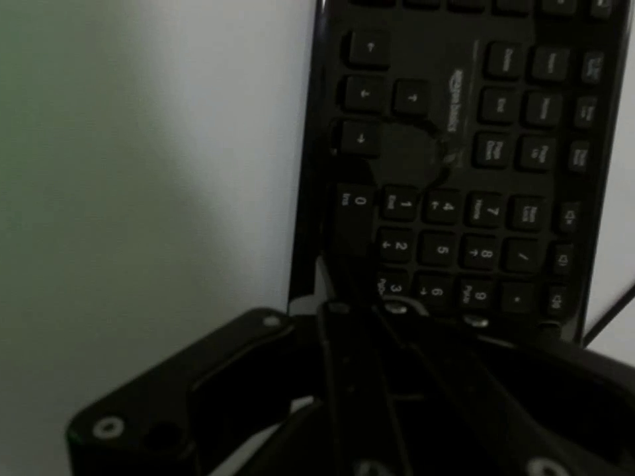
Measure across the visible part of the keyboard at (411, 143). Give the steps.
True span ≈ 13.4 cm
Endpoints: (305, 128), (606, 171)
Span in pixels = √((606 - 305)² + (171 - 128)²) = 304 px
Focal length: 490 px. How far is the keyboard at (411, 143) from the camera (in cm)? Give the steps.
Depth = focal length × true span / span in pixels = 490 × 13.4 / 304 = 21.6 cm
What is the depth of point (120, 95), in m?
0.217
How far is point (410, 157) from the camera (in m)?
0.214
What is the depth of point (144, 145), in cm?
22.1
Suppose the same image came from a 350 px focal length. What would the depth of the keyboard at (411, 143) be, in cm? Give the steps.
Depth = focal length × true span / span in pixels = 350 × 13.4 / 304 = 15.4 cm
